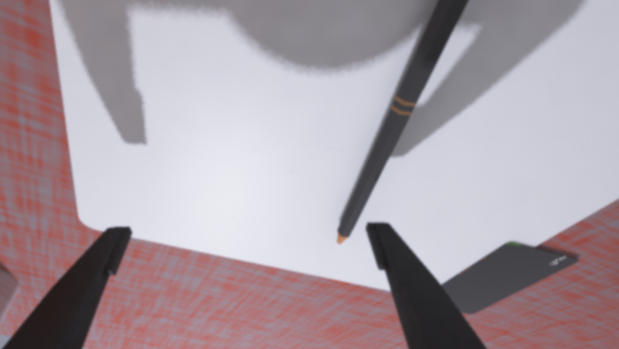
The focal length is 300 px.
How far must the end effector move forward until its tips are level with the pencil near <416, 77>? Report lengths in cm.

1.2 centimeters.

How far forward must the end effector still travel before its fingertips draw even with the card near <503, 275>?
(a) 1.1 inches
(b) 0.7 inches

(b) 0.7 inches

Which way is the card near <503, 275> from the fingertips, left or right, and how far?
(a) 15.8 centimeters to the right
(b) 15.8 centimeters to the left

(a) 15.8 centimeters to the right

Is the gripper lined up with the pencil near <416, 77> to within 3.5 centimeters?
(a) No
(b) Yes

(a) No

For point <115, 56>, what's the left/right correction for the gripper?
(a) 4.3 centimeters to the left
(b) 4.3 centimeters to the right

(a) 4.3 centimeters to the left

